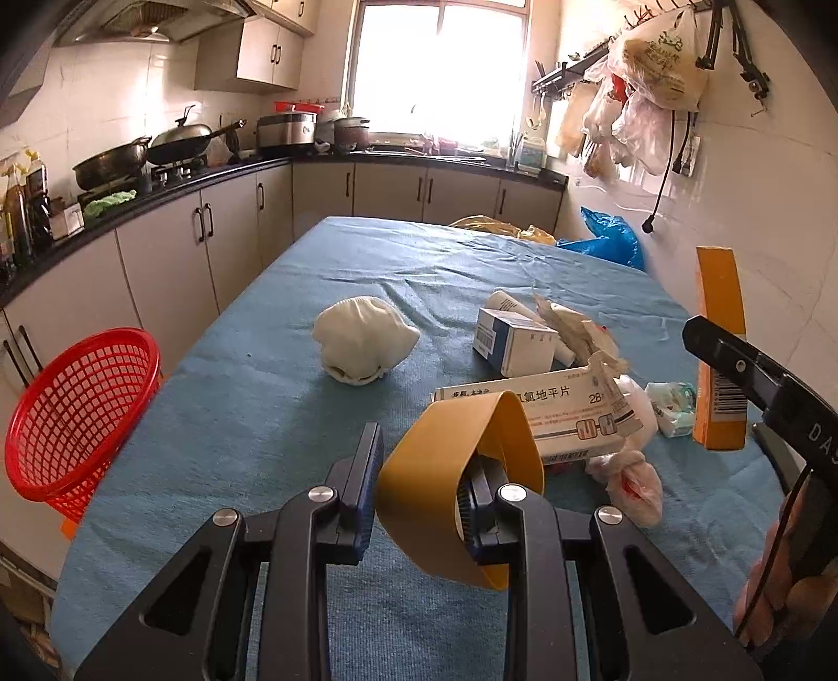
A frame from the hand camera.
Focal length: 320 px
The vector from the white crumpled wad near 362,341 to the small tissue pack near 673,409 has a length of 10.4 inches.
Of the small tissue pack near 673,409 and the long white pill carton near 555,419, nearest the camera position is the long white pill carton.
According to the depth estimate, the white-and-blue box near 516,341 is 7.9 inches from the camera.
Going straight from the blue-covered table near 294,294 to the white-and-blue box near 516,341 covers 9.0 inches.
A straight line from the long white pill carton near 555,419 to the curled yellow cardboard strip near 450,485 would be 4.0 inches long.
